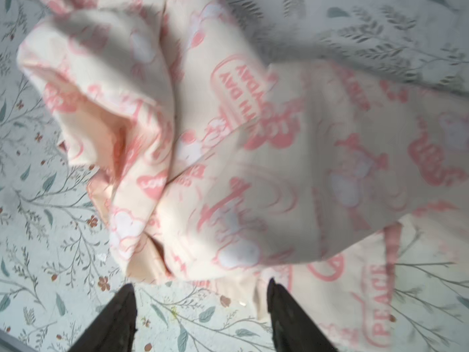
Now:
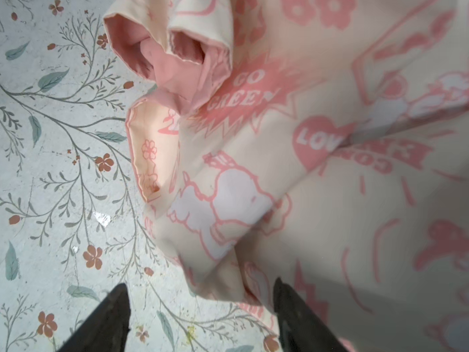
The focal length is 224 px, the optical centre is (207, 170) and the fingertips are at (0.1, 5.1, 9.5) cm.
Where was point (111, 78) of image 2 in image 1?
[80, 167]
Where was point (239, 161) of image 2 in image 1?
[120, 206]
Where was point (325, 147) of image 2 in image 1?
[157, 185]
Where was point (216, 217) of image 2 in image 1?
[119, 238]
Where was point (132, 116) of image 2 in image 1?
[90, 190]
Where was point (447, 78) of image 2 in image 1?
[212, 122]
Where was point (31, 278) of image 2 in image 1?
[74, 310]
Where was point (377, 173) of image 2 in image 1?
[186, 187]
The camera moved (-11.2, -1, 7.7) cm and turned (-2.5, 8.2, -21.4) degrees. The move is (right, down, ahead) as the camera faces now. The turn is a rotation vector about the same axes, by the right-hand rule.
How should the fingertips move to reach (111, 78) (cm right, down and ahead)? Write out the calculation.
Same point in image 1: (80, 167)
Lens distortion: small
With the camera's turn undone = (80, 167) rotated by (2.5, -8.2, 21.4) degrees = (47, 99)
Disparity in x = 47 − 111 = -64 px
Pixels from centre = 47 − 207 = -160 px
Depth = (focal length × move right − pixels from centre × move ahead) / disparity = (224 × (-11.2) − (-160) × 7.7) / (-64) = (-2508.8 − (-1232)) / (-64) = -1276.8 / (-64) = 19.9 cm
Right of the camera ≈ -8.5 cm
Down from the camera ≈ -7.7 cm
From the fingertips = (right, down, depth) − fingertips = (-8.5, -7.7, 19.9) − (0.1, 5.1, 9.5) = (-8.6, -12.8, 10.4) cm
Would the fingertips close on that exact spot? no
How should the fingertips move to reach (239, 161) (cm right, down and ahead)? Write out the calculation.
Same point in image 1: (120, 206)
Lens distortion: small
With the camera's turn undone = (120, 206) rotated by (2.5, -8.2, 21.4) degrees = (76, 156)
Disparity in x = 76 − 239 = -163 px
Pixels from centre = 76 − 207 = -131 px
Depth = (focal length × move right − pixels from centre × move ahead) / disparity = (224 × (-11.2) − (-131) × 7.7) / (-163) = (-2508.8 − (-1008.7)) / (-163) = -1500.1 / (-163) = 9.2 cm
Right of the camera = (x − centre x) × depth / focal length = (239 − 207) × 9.2 / 224 = 1.3 cm
Down from the camera = (y − centre y) × depth / focal length = (161 − 170) × 9.2 / 224 = -0.4 cm
From the fingertips = (right, down, depth) − fingertips = (1.3, -0.4, 9.2) − (0.1, 5.1, 9.5) = (1.2, -5.5, -0.3) cm
Would the fingertips close on that exact spot? no
